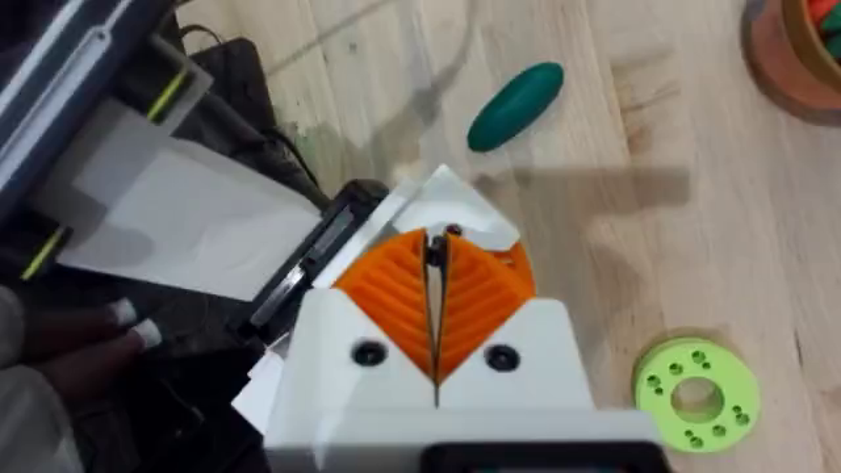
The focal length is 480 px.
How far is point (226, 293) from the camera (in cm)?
21.9
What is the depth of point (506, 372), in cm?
11.1
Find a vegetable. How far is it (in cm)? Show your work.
Position in the image: (517, 107)
Endpoints: (472, 150), (559, 63)
Apparent size = √((559 − 472)² + (150 − 63)²) = 123 px
Real size ≈ 9.1 cm
Depth = focal length × real size / apparent size = 480 × 9.1 / 123 = 35.5 cm
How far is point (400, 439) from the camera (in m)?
0.091
